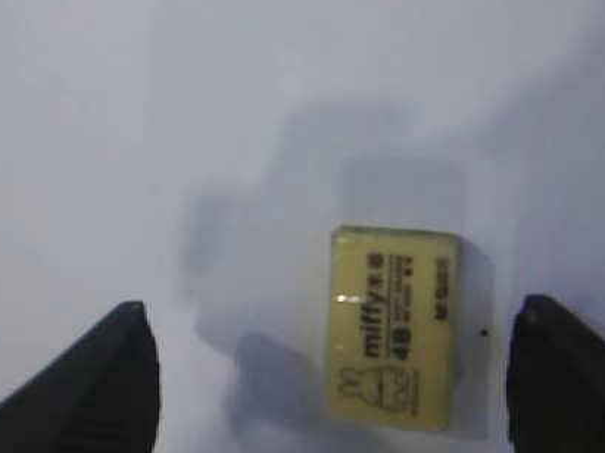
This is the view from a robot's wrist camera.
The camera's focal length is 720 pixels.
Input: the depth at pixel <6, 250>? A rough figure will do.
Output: 6 inches.
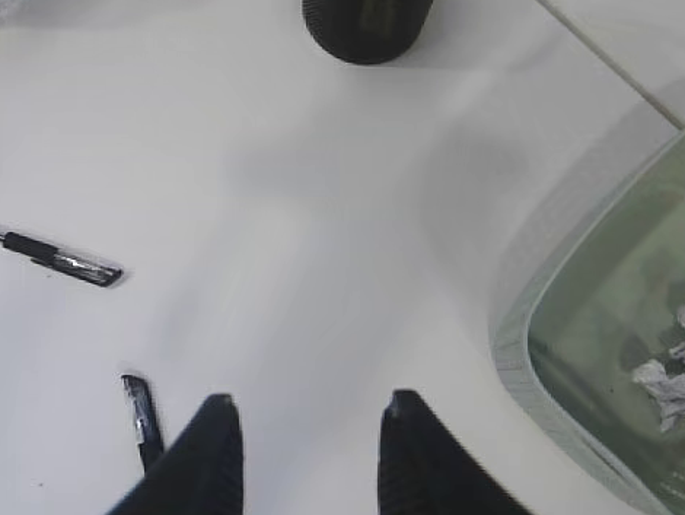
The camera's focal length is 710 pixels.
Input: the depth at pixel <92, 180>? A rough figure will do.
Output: 17 inches.
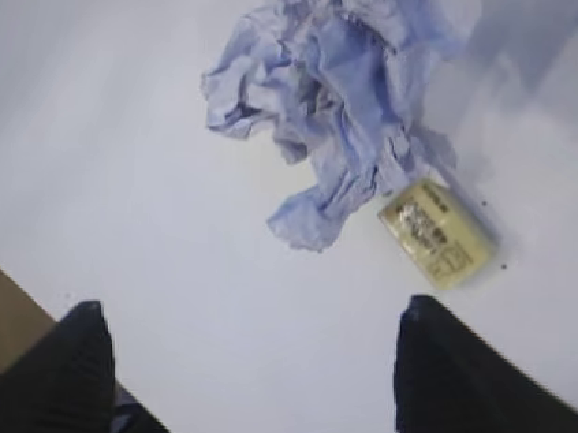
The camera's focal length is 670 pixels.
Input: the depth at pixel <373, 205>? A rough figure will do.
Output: 9 inches.
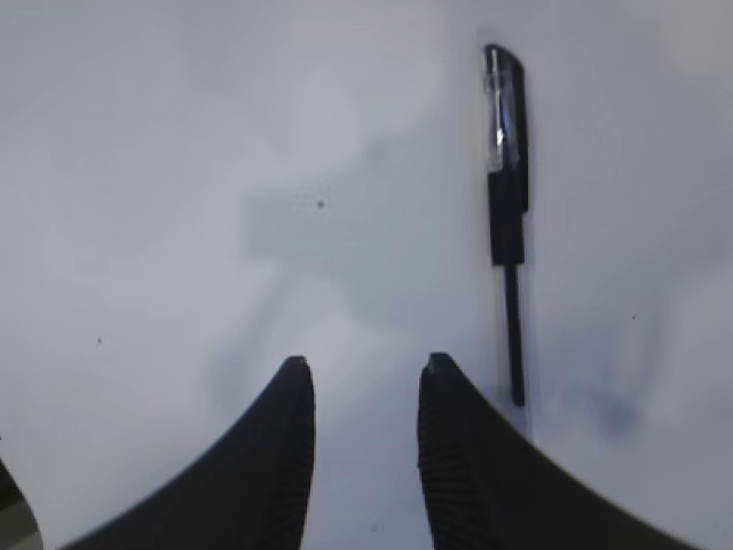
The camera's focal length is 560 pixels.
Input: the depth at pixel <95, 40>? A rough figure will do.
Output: 8 inches.
